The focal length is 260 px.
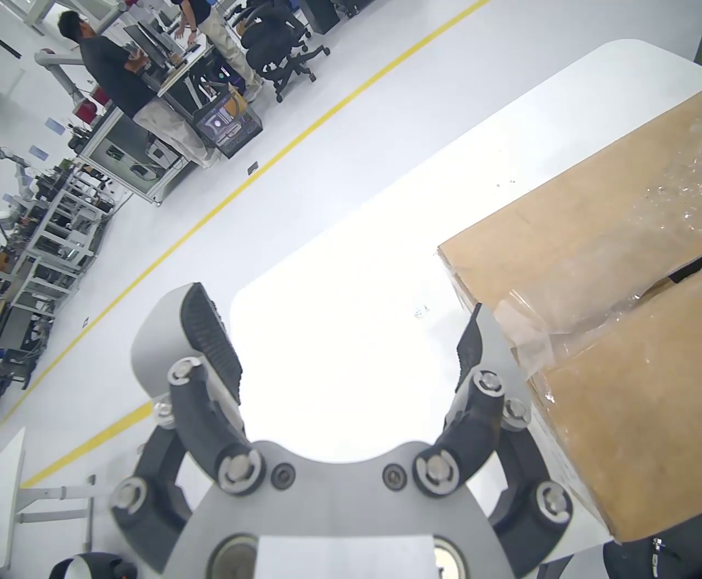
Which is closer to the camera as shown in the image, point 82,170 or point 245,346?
point 245,346

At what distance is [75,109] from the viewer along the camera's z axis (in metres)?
2.264

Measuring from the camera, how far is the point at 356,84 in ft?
6.155

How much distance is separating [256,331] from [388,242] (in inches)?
13.23

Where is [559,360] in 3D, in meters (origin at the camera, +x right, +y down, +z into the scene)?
(0.149, 0.047, 0.172)

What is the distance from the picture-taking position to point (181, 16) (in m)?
2.191

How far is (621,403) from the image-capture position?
0.148 m

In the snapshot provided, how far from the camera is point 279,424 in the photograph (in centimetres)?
45.4

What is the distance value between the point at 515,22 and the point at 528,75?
55.6 centimetres

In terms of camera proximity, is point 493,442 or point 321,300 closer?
point 493,442

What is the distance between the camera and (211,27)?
2.268 metres

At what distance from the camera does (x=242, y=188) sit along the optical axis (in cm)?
209.6

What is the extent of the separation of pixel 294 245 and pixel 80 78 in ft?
12.455

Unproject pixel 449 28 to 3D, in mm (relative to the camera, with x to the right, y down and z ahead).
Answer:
(722, -1758, 1612)

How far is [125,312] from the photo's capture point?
234.8cm

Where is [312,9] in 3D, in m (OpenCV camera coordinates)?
(-0.295, -2.825, 2.413)

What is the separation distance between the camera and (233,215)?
6.622 feet

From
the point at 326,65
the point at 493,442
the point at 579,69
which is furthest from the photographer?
the point at 326,65

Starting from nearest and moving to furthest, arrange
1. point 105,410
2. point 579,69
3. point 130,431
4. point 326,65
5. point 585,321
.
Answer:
point 585,321 → point 579,69 → point 130,431 → point 105,410 → point 326,65

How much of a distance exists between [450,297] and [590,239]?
0.210 metres

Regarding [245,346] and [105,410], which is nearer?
[245,346]

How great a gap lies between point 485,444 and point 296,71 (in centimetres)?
303.1

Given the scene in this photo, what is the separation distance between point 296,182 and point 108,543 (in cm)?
249.3
